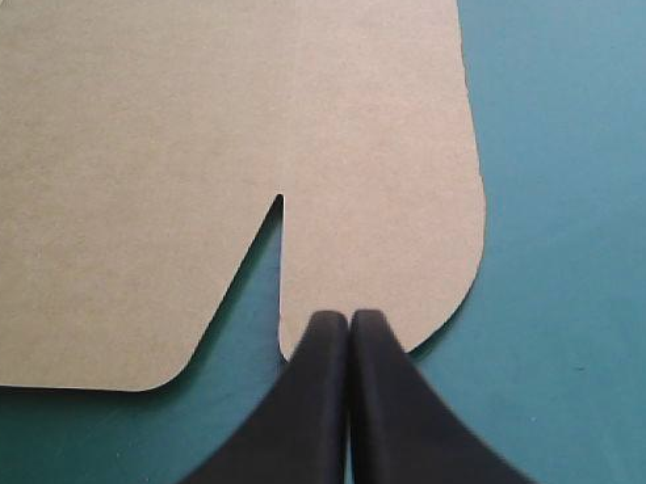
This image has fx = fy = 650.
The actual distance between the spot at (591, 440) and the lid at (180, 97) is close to 10 inches.
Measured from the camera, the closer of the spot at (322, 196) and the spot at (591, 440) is the spot at (591, 440).
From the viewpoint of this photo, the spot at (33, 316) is 11 inches away.
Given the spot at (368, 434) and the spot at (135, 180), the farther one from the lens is the spot at (135, 180).
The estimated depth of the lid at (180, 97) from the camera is 14 inches.
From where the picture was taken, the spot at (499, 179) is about 13 inches away.
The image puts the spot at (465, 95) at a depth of 14 inches.
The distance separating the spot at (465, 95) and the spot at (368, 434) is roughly 12 inches.
